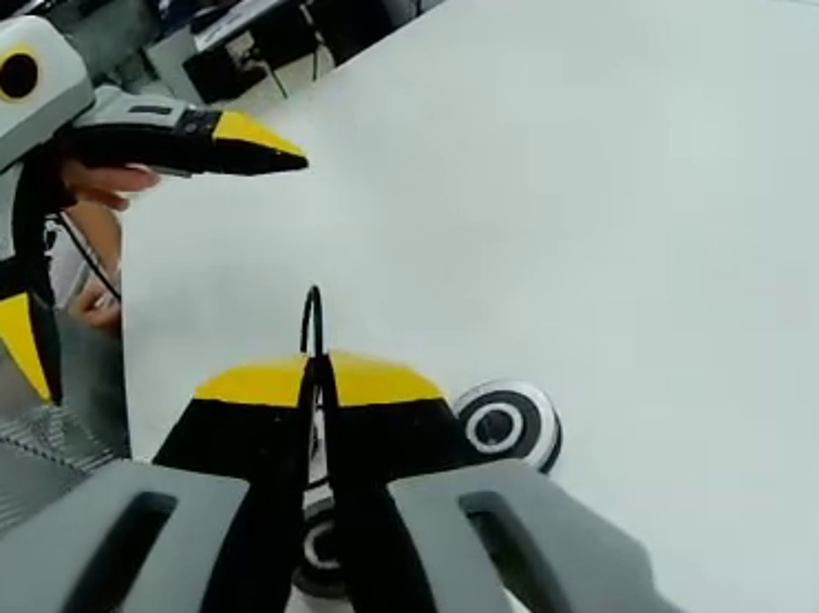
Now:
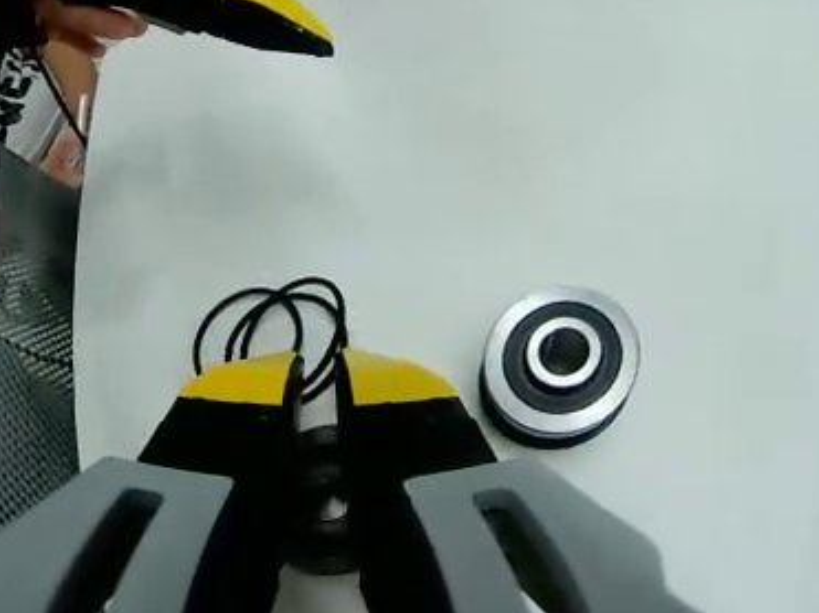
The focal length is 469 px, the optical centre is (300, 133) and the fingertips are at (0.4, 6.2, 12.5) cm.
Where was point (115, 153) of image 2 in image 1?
[147, 291]
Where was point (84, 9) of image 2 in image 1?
[105, 170]
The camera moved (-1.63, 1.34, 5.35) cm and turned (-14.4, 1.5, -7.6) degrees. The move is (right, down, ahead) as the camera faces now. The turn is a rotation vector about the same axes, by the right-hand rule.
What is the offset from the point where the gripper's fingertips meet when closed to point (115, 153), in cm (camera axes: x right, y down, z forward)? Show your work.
Match in image 1: (147, 291)
Lens distortion: too large to triangulate
Depth by eye ~ 29.4 cm
Right of the camera ~ -12.3 cm
Down from the camera ~ 1.3 cm
Offset = (right, down, depth) - fingertips = (-12.3, 1.3, 29.4) - (0.4, 6.2, 12.5) = (-12.7, -4.9, 16.9) cm
If I closed now, would that point be between the fingertips? no
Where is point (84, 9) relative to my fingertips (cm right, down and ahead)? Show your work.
Match in image 1: (105, 170)
Lens distortion: too large to triangulate
Depth by eye ~ 20.2 cm
Right of the camera ~ -10.3 cm
Down from the camera ~ -5.9 cm
Offset = (right, down, depth) - fingertips = (-10.3, -5.9, 20.2) - (0.4, 6.2, 12.5) = (-10.7, -12.1, 7.7) cm
If I closed now, would that point be between the fingertips? no
